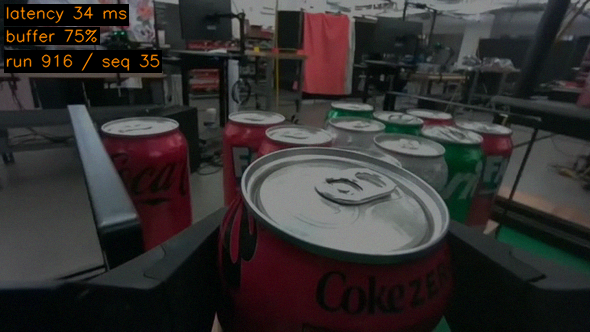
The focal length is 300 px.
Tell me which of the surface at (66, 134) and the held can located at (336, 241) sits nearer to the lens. the held can located at (336, 241)
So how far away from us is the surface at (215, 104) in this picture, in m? approx. 4.76 meters
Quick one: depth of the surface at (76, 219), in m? approx. 1.80 meters
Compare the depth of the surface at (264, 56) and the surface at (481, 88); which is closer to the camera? the surface at (264, 56)
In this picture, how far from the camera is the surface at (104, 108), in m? approx. 2.30 meters
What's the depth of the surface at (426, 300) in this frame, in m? approx. 0.06 meters
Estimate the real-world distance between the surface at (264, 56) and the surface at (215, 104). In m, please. approx. 1.40 meters
